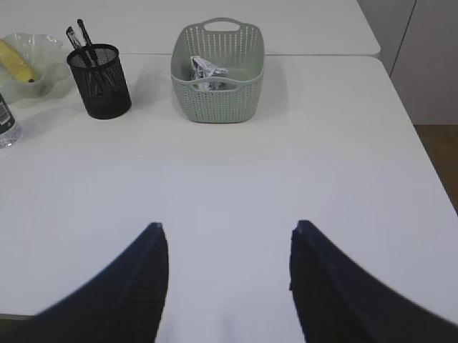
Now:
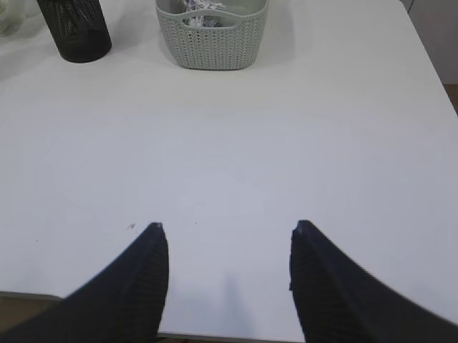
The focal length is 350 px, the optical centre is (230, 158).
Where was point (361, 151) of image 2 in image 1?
[347, 192]
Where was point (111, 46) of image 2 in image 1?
[131, 104]
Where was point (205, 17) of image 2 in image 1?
[211, 82]
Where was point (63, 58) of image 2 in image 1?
[90, 115]
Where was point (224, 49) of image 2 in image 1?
[227, 107]
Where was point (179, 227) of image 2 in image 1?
[191, 260]
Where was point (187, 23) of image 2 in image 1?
[197, 88]
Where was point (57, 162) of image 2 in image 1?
[86, 205]
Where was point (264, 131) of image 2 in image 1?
[263, 175]
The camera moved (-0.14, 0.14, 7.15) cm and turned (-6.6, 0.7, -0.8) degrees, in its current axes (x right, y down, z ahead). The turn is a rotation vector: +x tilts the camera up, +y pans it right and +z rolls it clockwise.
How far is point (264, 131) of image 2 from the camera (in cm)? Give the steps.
Same point in image 1: (263, 175)
Lens distortion: small
Without the rotation = (263, 175) rotated by (6.6, -0.7, 0.8) degrees = (259, 135)
Disparity in x = 259 - 264 = -5 px, too small to triangulate
Estimated depth ≈ 44.5 cm
